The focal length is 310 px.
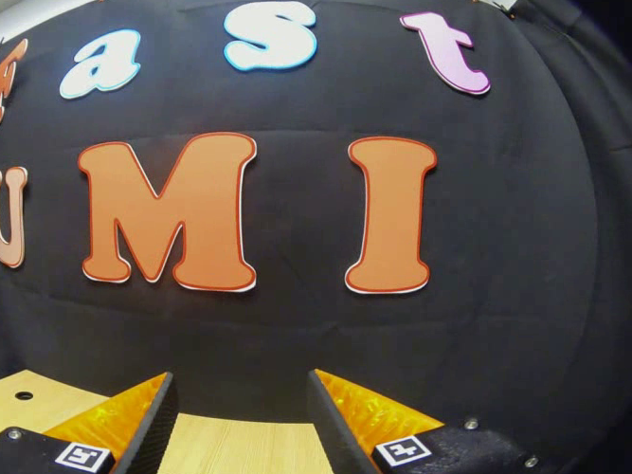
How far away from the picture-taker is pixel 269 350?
55.8 centimetres

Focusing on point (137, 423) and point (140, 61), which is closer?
point (137, 423)

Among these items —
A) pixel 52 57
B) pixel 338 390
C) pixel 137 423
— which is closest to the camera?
pixel 137 423

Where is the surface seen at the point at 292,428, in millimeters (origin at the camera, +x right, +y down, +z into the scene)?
(-21, 506, 588)

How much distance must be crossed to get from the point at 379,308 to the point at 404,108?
17.38 inches

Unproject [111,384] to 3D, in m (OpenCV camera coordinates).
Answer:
(-0.460, 0.409, 0.527)

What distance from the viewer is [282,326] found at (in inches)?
21.88

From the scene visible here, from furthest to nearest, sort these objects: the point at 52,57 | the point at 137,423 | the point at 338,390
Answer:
the point at 52,57
the point at 338,390
the point at 137,423

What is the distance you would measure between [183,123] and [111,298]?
435mm

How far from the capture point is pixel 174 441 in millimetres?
456

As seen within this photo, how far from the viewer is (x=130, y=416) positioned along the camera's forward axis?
0.086 meters

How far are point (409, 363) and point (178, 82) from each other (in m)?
0.830

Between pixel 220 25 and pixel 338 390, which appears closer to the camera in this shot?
pixel 338 390

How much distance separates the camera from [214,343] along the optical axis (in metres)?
0.546

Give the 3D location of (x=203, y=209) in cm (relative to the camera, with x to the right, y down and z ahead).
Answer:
(-20.1, -5.9, 52.1)

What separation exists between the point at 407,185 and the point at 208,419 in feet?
2.366

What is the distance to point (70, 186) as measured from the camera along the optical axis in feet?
1.603

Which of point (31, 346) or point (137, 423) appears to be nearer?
point (137, 423)

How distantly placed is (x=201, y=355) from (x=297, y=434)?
0.316 metres

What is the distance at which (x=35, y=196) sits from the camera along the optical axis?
0.471 meters

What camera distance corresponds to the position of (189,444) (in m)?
0.461

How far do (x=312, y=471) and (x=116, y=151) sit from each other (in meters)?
0.834

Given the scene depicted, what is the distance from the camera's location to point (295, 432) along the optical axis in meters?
0.575
